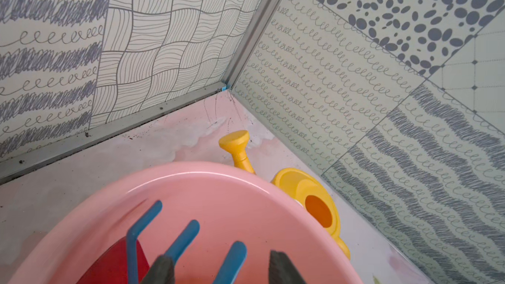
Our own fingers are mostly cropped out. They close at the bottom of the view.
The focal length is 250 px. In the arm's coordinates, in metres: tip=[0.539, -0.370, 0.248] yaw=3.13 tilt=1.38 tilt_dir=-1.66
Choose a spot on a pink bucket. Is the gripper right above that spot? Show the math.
Pink bucket: pixel (241, 208)
Going straight down, the gripper lands at: (217, 272)
Offset right in the picture ≈ 0.043 m
Offset up in the picture ≈ 0.076 m
Picture right, in the arm's axes = (cos(yaw), sin(yaw)) = (cos(3.13), sin(3.13)) = (-1.000, 0.012)
Picture up, in the arm's axes = (-sin(yaw), cos(yaw)) = (-0.012, -1.000)
Move = offset right × picture right + offset up × picture up = 0.043 × (-1.000, 0.012) + 0.076 × (-0.012, -1.000) = (-0.044, -0.075) m
Target = tip + move = (0.539, -0.370) + (-0.044, -0.075) = (0.495, -0.445) m
Length of the move = √((-0.044)² + (-0.075)²) = 0.087 m
Lined up (within 0.02 m)? 0.087 ≥ 0.02, so no
